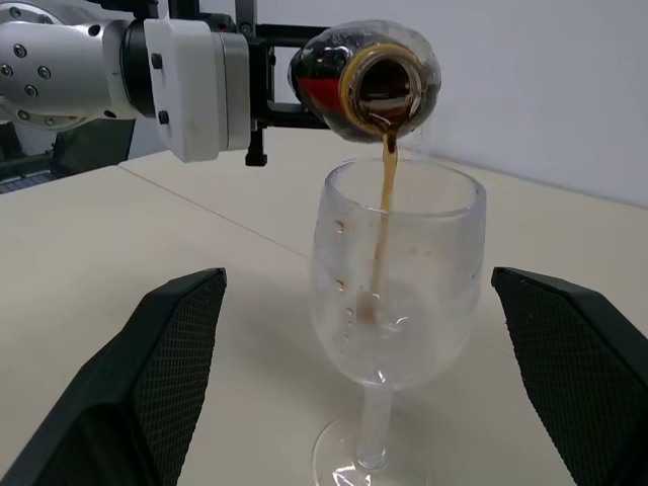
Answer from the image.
What's the distance between the point at (240, 67) and the point at (183, 122)?
[1] 1.6 cm
[2] 3.2 cm
-> 2
What's the distance between the point at (125, 51) and the point at (71, 122)?
[1] 5.4 cm
[2] 8.2 cm
[3] 12.3 cm
[4] 3.6 cm
-> 1
What's the distance between the point at (28, 36) and the point at (393, 136)?
[1] 17.6 cm
[2] 35.2 cm
-> 1
